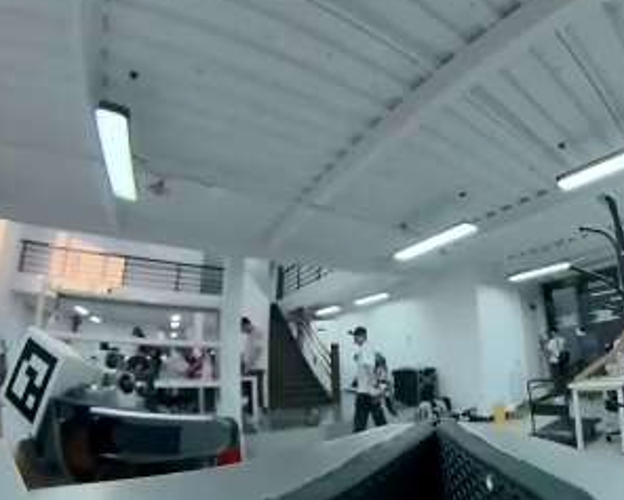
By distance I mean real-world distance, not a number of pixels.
### What's the spatial distance between the point at 587,437 and the point at 150,112? A rough figure will do. Reply in plain English.
The actual distance between the point at 587,437 and the point at 150,112 is close to 5.2 meters.

### Along the viewing direction, how far away is the point at 205,43? A rough figure will do. Reply in plain English.
Seen from the camera, the point at 205,43 lies at a depth of 1.8 meters.

### For this image, determine the depth of the point at 159,176. A rough figure will do. Reply in plain English.
The point at 159,176 has a depth from the camera of 3.2 meters.

### Where along the depth axis is the point at 601,387, counting from the camera? A rough figure will do. Reply in plain English.
The point at 601,387 has a depth from the camera of 2.0 meters.

